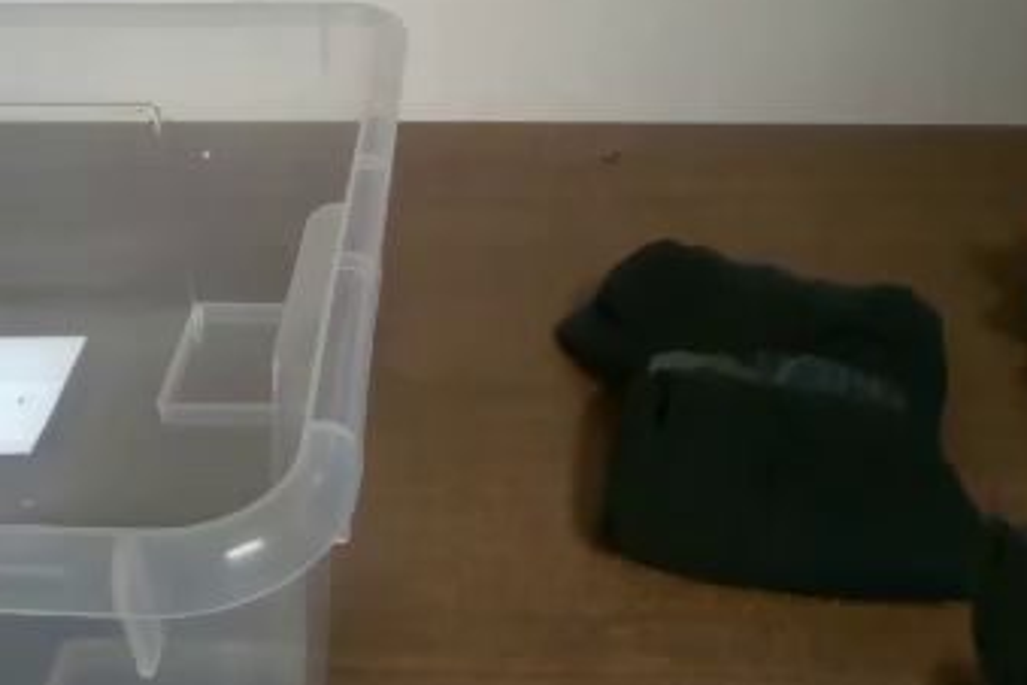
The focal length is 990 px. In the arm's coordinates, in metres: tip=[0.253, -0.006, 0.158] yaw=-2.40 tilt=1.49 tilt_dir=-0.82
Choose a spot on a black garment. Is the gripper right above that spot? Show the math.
Black garment: pixel (780, 489)
Where the gripper would land: below the picture
Error right in the picture ≈ 0.112 m
Error up in the picture ≈ 0.163 m
Picture right, in the arm's axes = (cos(yaw), sin(yaw)) = (cos(-2.40), sin(-2.40)) = (-0.737, -0.675)
Picture up, in the arm's axes = (-sin(yaw), cos(yaw)) = (0.675, -0.737)
Move = error right × picture right + error up × picture up = 0.112 × (-0.737, -0.675) + 0.163 × (0.675, -0.737) = (0.027, -0.196) m
Target = tip + move = (0.253, -0.006) + (0.027, -0.196) = (0.280, -0.202) m
Distance to move = √(0.027² + (-0.196)²) = 0.198 m
Lined up (within 0.02 m)? 0.198 ≥ 0.02, so no
